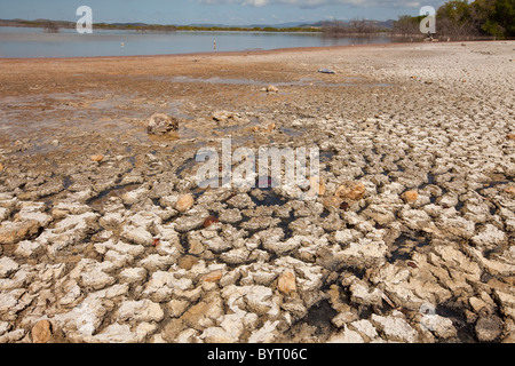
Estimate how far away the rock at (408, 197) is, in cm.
307.6
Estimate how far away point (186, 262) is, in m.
2.279
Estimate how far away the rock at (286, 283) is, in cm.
202.5
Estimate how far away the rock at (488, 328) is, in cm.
174.6
